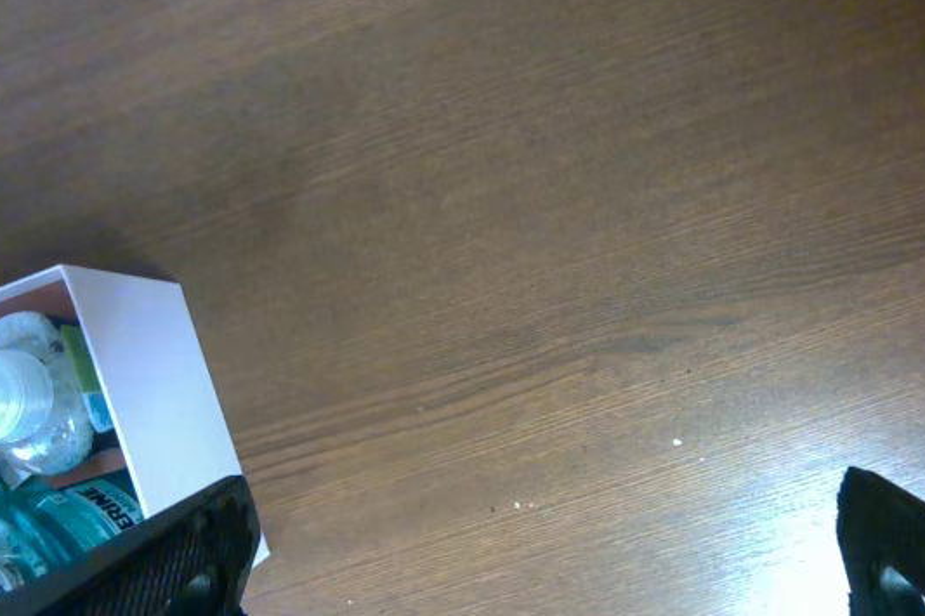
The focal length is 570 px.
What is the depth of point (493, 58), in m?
0.380
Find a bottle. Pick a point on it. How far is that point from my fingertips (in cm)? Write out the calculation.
Where the fingertips would meet: pixel (524, 508), depth ≈ 9.5 cm
Bottle: pixel (35, 424), depth ≈ 25.7 cm
Forward = object depth - fingertip depth = 25.7 - 9.5 = 16.2 cm
Right of the fingertips ≈ -22.6 cm
Down from the fingertips ≈ 2.2 cm
Total distance = √(forward² + right² + down²) = √(16.2² + (-22.6)² + 2.2²) = 27.9 cm
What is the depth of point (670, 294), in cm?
36.2
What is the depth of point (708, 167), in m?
0.368
